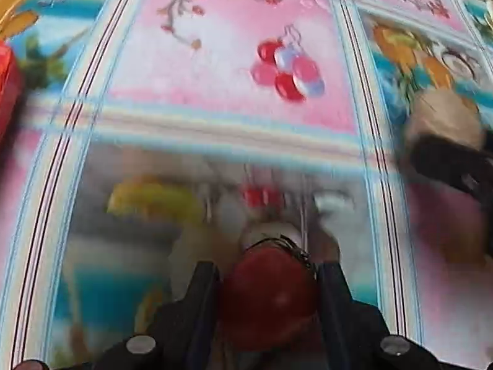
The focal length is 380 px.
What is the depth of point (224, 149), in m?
0.159
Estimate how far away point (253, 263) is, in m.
0.111
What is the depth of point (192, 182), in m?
0.148
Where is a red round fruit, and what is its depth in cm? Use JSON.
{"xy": [266, 302], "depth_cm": 10.4}
